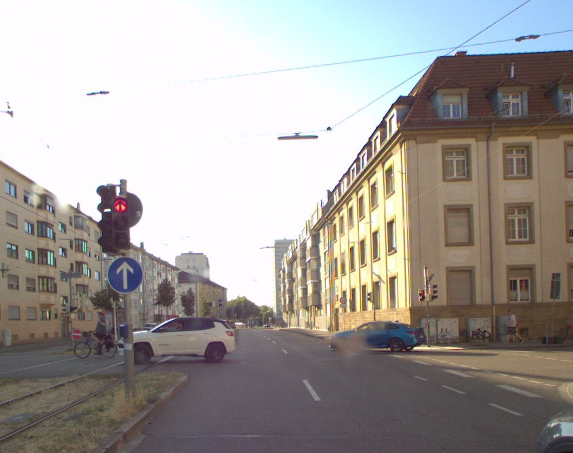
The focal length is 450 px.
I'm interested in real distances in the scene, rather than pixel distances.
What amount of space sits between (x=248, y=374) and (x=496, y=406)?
6.46 m

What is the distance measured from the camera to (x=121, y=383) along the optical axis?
32.8 feet

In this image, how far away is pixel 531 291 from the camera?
26.4 m

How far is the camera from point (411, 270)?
25973mm

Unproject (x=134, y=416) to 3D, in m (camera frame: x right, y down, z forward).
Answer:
(-2.30, 2.80, 6.27)

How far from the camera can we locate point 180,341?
15606mm

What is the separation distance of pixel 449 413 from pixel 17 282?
42127 mm

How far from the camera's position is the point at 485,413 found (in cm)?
722

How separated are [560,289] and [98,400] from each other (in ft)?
84.9

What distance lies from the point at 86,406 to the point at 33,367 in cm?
946

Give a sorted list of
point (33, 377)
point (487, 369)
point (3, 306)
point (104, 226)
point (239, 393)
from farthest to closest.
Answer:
1. point (3, 306)
2. point (487, 369)
3. point (33, 377)
4. point (239, 393)
5. point (104, 226)

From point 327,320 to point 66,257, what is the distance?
3076 cm

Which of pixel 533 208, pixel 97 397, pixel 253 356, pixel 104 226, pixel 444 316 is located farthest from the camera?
pixel 533 208

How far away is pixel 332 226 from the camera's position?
4676 cm

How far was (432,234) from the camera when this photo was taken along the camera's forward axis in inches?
1035

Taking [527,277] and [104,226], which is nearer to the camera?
[104,226]

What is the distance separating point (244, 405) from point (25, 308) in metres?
40.3

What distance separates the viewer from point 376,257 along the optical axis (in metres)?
32.7

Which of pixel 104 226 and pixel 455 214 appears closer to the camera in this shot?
pixel 104 226

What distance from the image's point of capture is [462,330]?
25390 mm

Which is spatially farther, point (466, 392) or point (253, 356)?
point (253, 356)

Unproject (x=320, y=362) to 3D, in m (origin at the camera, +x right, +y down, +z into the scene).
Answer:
(1.17, 4.67, 15.48)

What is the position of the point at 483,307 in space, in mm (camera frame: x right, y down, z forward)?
(10598, 4500, 25644)
